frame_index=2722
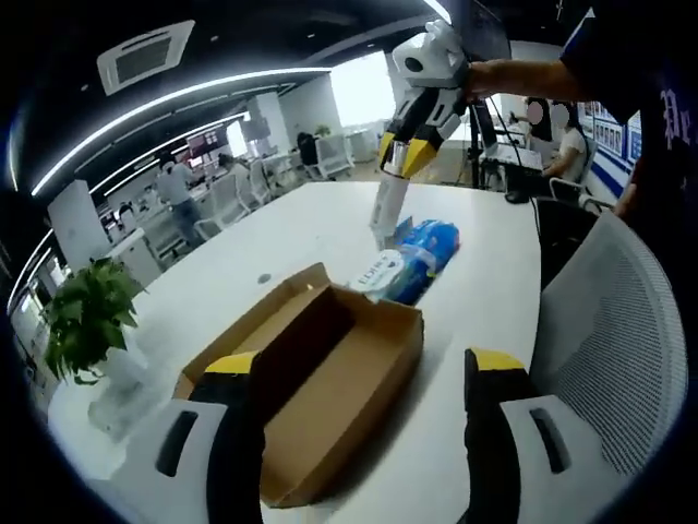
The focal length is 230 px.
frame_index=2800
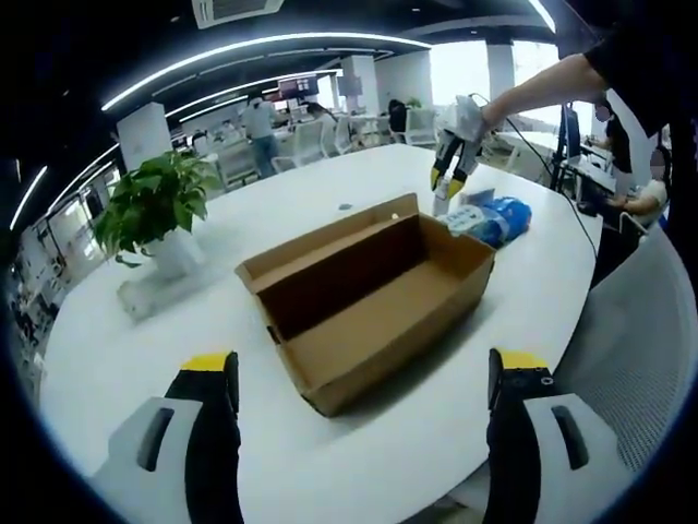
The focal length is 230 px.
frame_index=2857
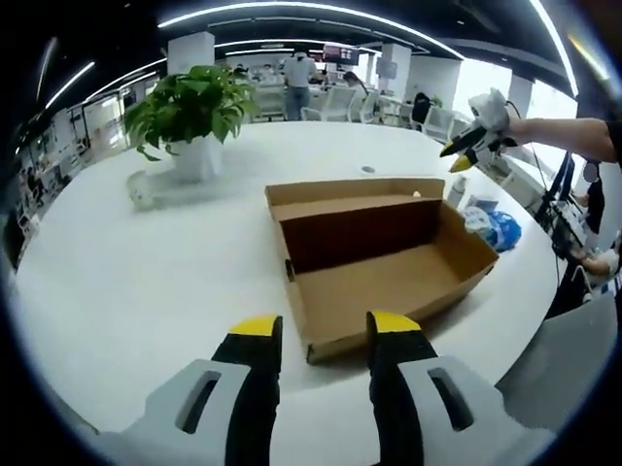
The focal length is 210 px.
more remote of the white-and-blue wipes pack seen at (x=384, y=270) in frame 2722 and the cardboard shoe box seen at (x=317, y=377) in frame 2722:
The white-and-blue wipes pack.
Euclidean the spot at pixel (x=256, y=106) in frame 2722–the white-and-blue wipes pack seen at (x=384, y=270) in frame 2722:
679.9 centimetres.
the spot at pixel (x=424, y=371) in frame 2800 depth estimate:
25.3 centimetres.
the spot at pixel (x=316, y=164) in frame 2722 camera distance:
301.9 centimetres.
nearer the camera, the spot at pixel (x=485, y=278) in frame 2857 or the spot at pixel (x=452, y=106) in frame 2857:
The spot at pixel (x=485, y=278) in frame 2857.
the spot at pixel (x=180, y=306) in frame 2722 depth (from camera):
52.8 centimetres.
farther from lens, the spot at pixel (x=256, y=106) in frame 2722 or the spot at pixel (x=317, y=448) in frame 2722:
The spot at pixel (x=256, y=106) in frame 2722.
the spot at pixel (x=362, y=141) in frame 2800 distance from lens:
418.8 centimetres.
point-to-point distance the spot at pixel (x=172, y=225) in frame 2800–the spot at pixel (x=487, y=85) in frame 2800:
584.5 centimetres.
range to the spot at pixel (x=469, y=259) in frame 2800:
32.6 centimetres.
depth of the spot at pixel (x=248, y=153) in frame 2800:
271.9 centimetres.
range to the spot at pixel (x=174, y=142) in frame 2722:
407.8 centimetres.
